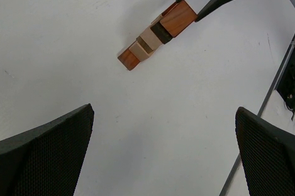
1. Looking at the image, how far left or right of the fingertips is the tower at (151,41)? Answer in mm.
26 millimetres to the left
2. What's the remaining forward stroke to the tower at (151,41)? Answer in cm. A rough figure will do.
around 18 centimetres
